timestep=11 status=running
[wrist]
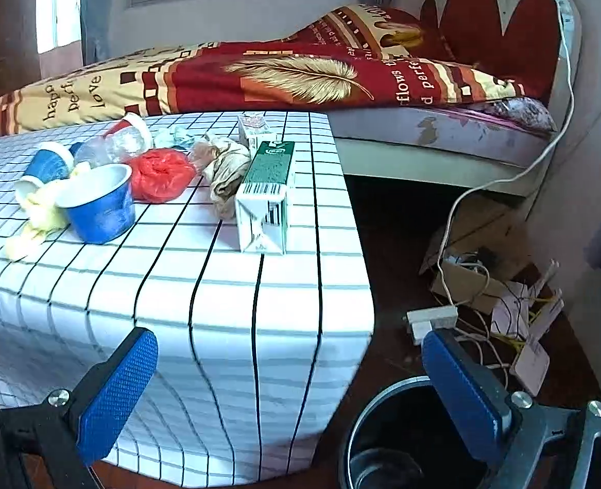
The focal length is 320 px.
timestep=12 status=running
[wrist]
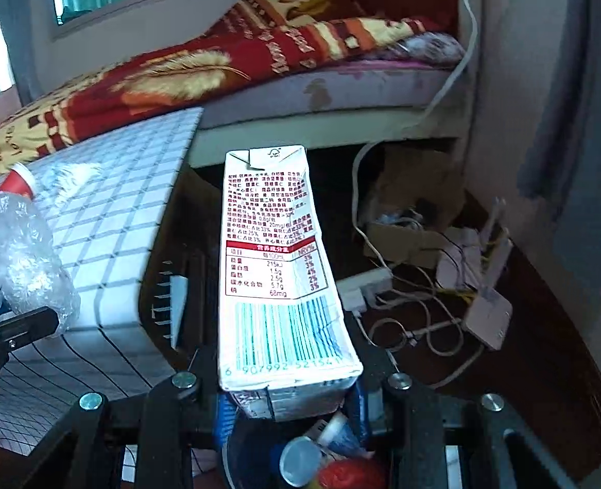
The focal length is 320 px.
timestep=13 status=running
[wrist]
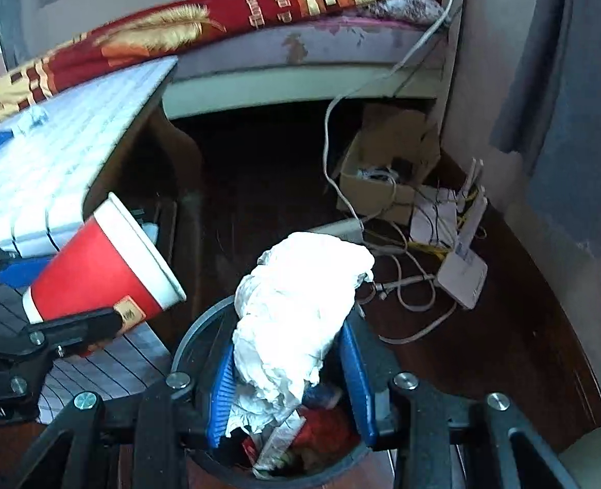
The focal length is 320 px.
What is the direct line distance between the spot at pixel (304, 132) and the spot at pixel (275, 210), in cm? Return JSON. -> {"estimate_cm": 41.4}
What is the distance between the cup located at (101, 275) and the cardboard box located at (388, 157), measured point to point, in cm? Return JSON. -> {"estimate_cm": 91.2}
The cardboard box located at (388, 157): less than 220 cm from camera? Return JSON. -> {"estimate": true}
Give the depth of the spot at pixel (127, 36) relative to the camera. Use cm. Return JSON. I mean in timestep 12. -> {"estimate_cm": 152.1}
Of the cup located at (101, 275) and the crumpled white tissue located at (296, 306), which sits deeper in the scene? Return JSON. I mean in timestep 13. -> {"estimate": "cup"}
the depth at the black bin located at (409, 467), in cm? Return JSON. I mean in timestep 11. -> {"estimate_cm": 45.7}
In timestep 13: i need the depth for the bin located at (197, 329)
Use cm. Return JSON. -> {"estimate_cm": 34.2}
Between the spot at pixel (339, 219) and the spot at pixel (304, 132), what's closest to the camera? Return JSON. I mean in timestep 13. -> {"estimate": "spot at pixel (339, 219)"}
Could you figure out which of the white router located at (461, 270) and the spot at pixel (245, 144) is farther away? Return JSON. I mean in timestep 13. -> {"estimate": "spot at pixel (245, 144)"}
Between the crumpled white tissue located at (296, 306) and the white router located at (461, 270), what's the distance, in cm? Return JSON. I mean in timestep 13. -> {"estimate_cm": 64.5}
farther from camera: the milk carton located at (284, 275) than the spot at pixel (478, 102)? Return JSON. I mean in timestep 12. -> {"estimate": false}
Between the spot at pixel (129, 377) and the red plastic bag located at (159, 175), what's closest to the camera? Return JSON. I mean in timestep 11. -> {"estimate": "spot at pixel (129, 377)"}
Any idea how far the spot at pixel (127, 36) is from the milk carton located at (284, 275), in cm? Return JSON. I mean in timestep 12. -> {"estimate_cm": 227.7}
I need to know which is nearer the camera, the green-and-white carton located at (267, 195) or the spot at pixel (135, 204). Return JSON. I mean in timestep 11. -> {"estimate": "green-and-white carton located at (267, 195)"}
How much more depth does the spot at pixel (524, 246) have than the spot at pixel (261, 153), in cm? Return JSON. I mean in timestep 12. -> {"estimate_cm": 54.0}
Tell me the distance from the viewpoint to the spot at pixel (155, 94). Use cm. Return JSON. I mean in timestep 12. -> {"estimate_cm": 58.4}
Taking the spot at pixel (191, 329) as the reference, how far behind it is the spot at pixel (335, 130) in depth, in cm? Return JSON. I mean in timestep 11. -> {"estimate_cm": 49.0}
